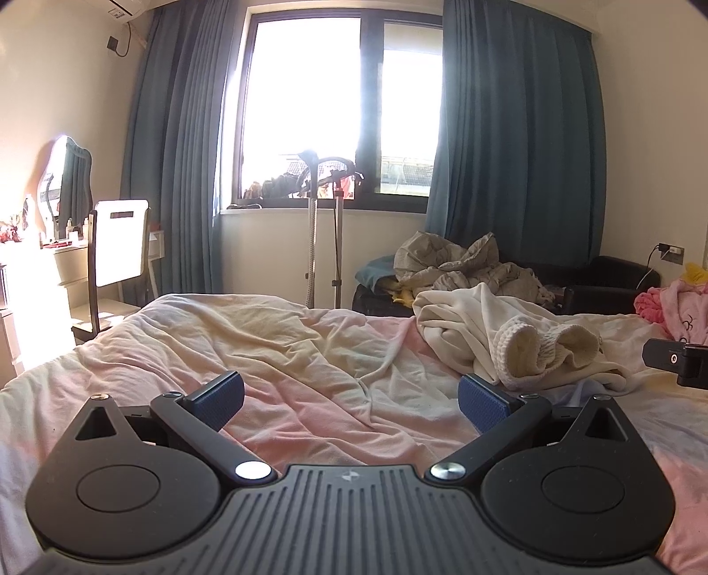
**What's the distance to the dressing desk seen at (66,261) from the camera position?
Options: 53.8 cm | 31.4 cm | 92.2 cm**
92.2 cm

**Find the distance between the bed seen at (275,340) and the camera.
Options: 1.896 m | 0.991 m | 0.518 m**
0.518 m

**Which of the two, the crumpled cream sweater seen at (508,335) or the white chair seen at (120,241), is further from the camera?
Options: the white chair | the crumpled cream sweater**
the white chair

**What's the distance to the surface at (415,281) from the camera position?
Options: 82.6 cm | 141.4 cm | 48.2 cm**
141.4 cm

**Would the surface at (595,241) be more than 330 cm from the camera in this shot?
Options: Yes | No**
No

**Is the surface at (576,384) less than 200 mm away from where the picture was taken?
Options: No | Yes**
No

